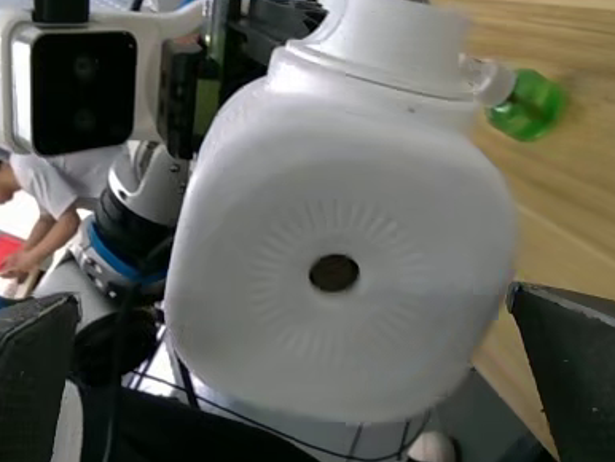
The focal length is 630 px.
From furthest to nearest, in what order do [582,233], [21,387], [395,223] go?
1. [582,233]
2. [395,223]
3. [21,387]

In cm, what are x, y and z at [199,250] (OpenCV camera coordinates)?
(-1.7, 0.3, 9.6)

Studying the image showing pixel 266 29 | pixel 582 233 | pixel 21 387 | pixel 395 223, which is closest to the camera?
pixel 21 387

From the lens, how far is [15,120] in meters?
0.197

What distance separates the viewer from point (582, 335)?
8.5cm

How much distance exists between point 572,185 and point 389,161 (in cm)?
33.4

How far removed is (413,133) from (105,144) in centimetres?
15.1

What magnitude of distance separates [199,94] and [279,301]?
0.120m

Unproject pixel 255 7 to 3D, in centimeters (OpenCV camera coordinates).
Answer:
(-1.6, -7.0, 19.4)

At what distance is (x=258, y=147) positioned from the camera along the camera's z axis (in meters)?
0.088

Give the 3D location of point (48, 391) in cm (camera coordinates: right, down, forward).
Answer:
(-3.7, 2.3, 8.4)

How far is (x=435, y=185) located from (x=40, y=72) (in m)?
0.147

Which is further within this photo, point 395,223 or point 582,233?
point 582,233

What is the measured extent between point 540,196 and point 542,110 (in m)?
0.060

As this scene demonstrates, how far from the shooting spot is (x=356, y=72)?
91 millimetres

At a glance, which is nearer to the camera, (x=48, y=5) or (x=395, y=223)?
(x=395, y=223)

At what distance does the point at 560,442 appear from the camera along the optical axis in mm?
89

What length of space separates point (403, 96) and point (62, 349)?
0.062m

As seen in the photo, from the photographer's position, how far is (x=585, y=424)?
0.082m

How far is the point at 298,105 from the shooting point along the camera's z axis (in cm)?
8.9

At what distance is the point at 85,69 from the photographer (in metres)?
0.199

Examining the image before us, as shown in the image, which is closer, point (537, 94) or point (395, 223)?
point (395, 223)

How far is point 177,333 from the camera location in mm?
104
